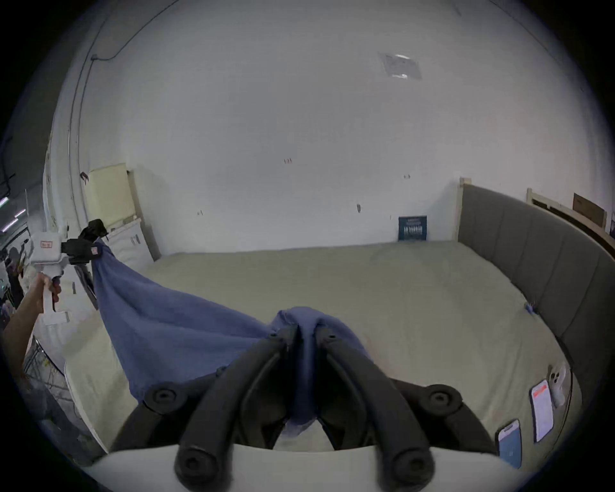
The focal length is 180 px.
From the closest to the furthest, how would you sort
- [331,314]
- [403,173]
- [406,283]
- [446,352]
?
[446,352] < [331,314] < [406,283] < [403,173]

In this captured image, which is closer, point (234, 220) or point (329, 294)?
point (329, 294)

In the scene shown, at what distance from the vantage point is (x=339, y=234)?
3.231 ft

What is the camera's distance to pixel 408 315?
437mm

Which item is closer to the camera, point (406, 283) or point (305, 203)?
point (406, 283)

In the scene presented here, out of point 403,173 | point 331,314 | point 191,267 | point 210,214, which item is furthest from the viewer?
point 210,214

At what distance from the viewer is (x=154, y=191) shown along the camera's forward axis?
3.334ft

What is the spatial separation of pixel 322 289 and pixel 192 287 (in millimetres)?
593

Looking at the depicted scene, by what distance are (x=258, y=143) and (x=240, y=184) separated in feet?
0.808

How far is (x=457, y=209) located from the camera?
30.78 inches

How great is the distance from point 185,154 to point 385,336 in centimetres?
135.2

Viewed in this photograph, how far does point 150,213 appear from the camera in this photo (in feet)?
3.598

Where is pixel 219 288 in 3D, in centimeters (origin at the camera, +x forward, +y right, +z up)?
(69.9, -37.0, -17.6)

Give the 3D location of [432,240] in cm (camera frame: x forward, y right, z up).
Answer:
(91.7, 74.0, 3.6)

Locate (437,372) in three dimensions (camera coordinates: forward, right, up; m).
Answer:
(0.265, 0.282, -0.274)

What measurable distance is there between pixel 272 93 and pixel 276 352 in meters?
1.064

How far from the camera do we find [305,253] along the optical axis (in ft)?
3.010

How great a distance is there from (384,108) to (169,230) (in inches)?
63.65

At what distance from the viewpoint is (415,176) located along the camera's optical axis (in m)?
0.800

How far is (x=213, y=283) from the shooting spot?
29.04 inches

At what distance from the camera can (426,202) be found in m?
0.843

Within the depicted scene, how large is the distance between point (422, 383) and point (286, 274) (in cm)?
61.4

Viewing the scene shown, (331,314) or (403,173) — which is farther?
(403,173)
